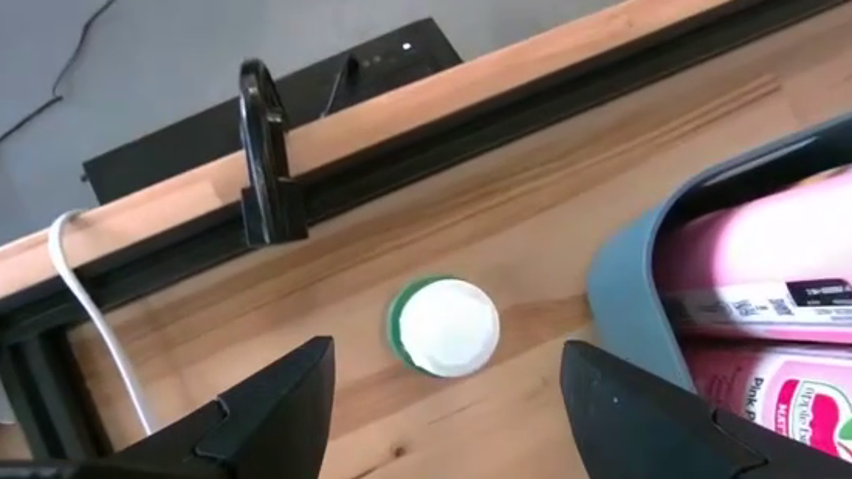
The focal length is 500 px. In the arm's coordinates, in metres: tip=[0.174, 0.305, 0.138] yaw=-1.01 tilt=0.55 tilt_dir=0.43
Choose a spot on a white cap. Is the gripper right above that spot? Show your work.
White cap: at (443, 324)
Where the gripper would land: (436, 372)
Error right in the image: about 0.002 m
Error up in the image: about 0.013 m
Image right, in the arm's axes = (cos(yaw), sin(yaw)) = (cos(-1.01), sin(-1.01)) = (0.532, -0.847)
Image up, in the arm's axes = (-sin(yaw), cos(yaw)) = (0.847, 0.532)
Move = error right * image right + error up * image up = 0.002 * (0.532, -0.847) + 0.013 * (0.847, 0.532) = (0.012, 0.005) m
Goal = tip + move = (0.174, 0.305) + (0.012, 0.005) = (0.186, 0.310) m
Distance to move = sqrt(0.012^2 + 0.005^2) = 0.013 m
Lined up (within 0.02 m)? 0.013 < 0.02, so yes
